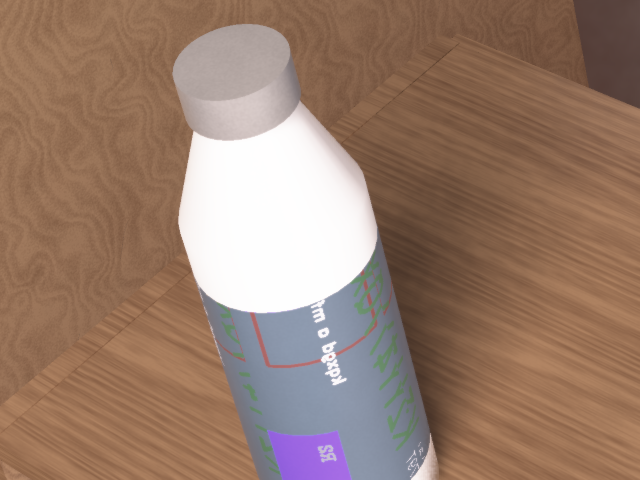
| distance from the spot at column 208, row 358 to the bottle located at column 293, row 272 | 14 centimetres |
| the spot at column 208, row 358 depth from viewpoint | 85 centimetres |
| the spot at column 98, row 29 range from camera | 132 centimetres |
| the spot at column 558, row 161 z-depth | 89 centimetres |
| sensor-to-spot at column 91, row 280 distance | 138 centimetres |
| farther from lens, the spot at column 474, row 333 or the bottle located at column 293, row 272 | The spot at column 474, row 333 |
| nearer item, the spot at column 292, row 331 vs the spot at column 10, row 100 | The spot at column 292, row 331 |
